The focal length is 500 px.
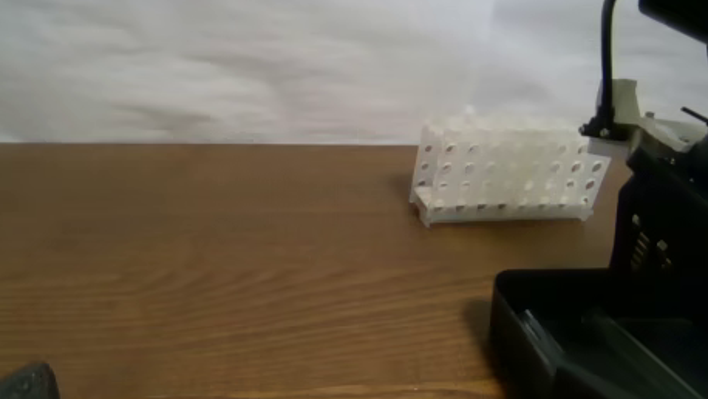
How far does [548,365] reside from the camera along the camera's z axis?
0.289 meters

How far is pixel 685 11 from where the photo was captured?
26.7 centimetres

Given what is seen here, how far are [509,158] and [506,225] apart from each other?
6.9 cm

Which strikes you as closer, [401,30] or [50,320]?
[50,320]

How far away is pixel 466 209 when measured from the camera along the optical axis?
1.635 ft

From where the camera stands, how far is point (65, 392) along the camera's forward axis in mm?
277

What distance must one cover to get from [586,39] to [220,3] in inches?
17.27

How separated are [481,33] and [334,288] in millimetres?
381

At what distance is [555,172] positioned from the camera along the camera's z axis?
498 mm

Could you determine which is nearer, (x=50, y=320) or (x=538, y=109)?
(x=50, y=320)

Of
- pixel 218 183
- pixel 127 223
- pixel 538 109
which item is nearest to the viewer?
pixel 127 223

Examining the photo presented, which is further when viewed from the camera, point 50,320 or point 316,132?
point 316,132

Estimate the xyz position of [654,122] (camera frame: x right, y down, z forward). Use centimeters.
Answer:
(18.7, -4.8, 33.5)

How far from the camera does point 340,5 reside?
0.563m

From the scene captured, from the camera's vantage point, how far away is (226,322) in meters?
0.345

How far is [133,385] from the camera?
0.945 feet

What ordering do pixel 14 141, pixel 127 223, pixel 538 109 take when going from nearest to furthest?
1. pixel 127 223
2. pixel 14 141
3. pixel 538 109

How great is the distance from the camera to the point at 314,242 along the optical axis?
1.464 ft

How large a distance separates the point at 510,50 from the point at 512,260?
0.967ft

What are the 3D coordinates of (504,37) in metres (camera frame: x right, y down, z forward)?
(0.177, -0.192, 0.620)

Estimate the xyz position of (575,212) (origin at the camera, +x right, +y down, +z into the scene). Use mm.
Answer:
(220, 14, 525)

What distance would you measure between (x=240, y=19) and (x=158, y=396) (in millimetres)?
414

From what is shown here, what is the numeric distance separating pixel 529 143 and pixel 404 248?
0.152m
